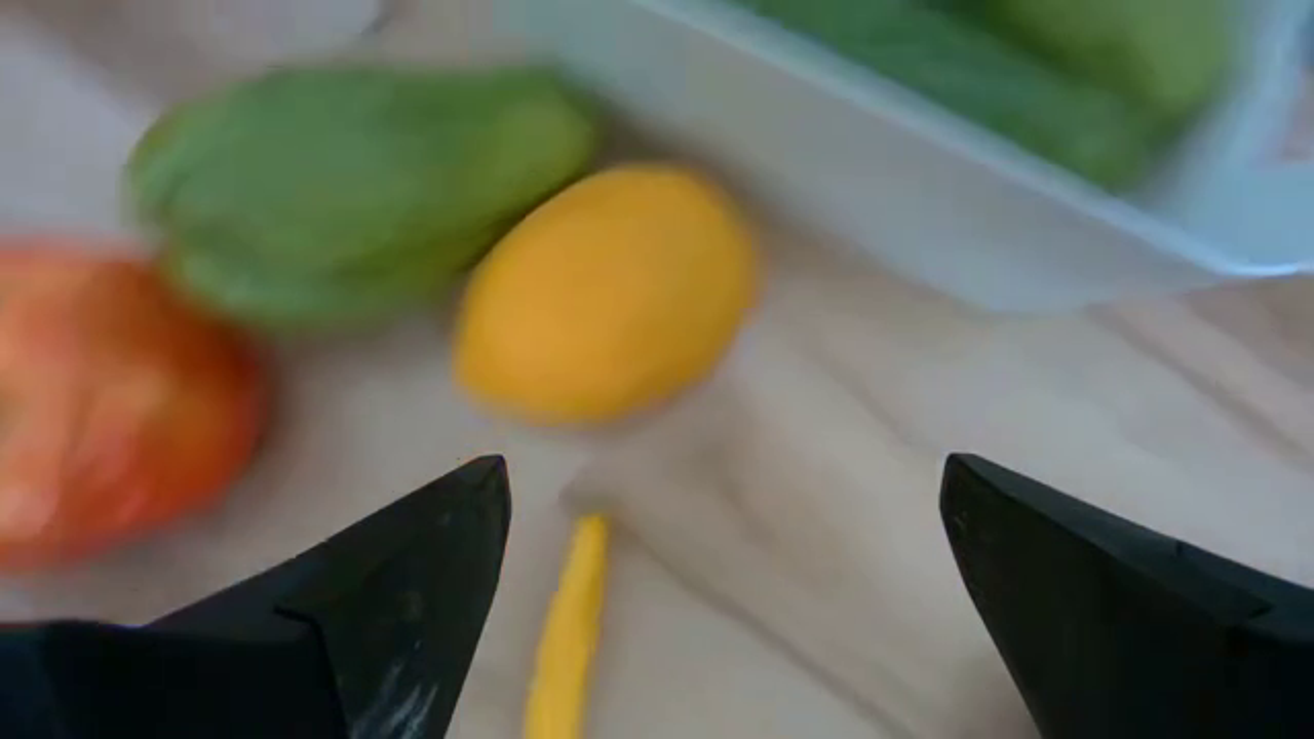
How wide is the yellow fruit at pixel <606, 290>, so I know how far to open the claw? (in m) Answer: about 0.053 m
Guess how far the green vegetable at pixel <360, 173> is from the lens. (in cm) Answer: about 13.7 cm
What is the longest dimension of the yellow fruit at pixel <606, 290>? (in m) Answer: about 0.078 m
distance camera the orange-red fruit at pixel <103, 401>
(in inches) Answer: about 5.3 in
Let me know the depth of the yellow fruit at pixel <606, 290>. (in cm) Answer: about 14.5 cm
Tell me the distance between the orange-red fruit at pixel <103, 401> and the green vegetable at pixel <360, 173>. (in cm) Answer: about 7.1 cm
